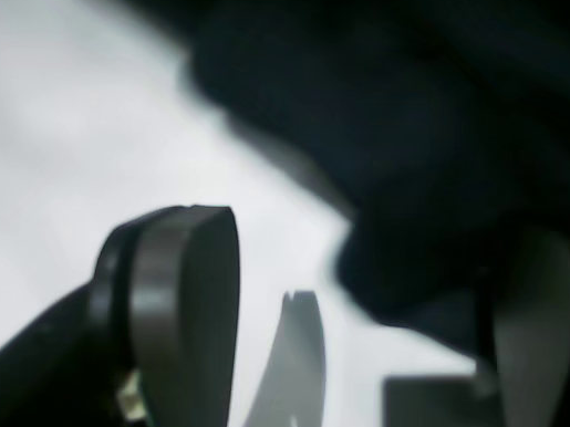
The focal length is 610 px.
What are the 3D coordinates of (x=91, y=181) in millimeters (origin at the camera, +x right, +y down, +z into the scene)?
(-69, -11, 232)

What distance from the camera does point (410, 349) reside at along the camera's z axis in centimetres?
20.1

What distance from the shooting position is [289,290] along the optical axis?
21.2 cm

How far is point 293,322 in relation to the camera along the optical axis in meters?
0.211

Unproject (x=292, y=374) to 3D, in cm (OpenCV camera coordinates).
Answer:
(0.3, 5.7, 21.0)

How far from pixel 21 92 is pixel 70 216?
0.167ft

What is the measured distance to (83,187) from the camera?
0.764ft

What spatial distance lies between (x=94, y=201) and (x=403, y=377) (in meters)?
0.127

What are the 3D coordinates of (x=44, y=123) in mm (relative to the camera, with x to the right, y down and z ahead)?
(-87, -32, 240)

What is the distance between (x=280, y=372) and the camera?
211mm

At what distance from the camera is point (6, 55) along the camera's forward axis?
0.811 ft

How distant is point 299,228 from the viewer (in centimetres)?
21.3

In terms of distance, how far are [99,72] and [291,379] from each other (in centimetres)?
13.2

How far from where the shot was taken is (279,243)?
8.44 inches

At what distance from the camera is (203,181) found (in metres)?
0.223
